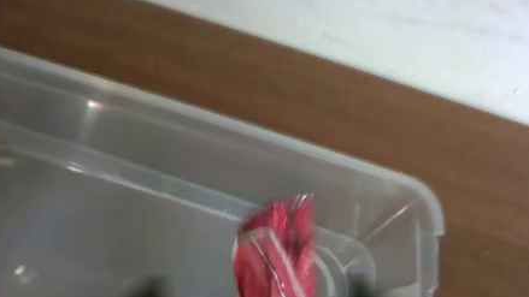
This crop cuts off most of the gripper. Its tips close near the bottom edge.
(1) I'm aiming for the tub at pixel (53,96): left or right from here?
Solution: Left
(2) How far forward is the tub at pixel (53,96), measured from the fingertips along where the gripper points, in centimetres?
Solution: 16.4cm
